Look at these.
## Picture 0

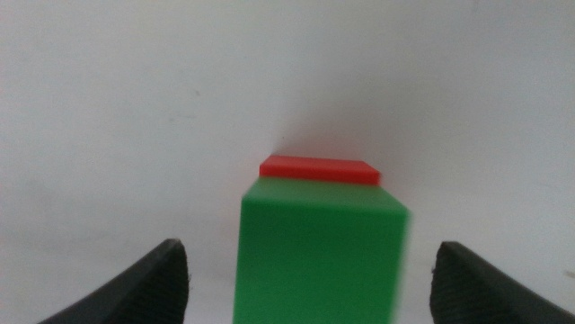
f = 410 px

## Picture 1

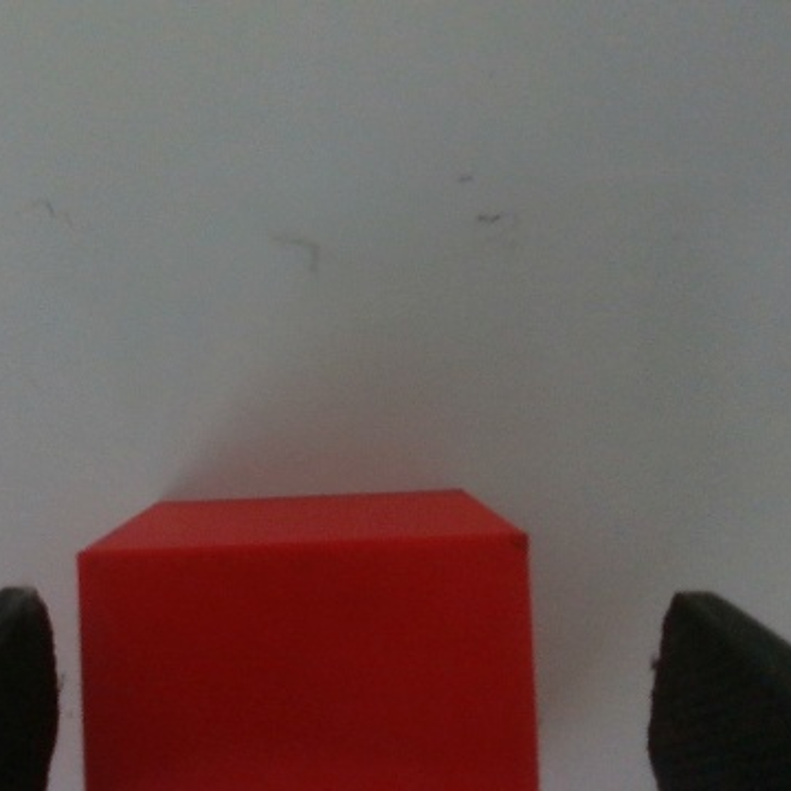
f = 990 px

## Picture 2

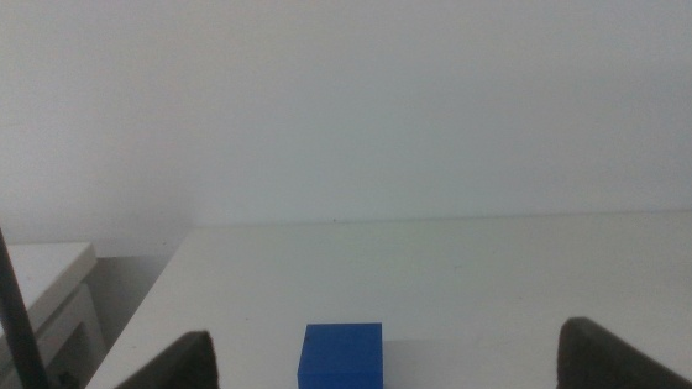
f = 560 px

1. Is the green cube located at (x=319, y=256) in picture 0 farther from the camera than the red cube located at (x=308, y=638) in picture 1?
Yes.
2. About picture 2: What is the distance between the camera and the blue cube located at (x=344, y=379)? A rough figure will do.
About 32 cm.
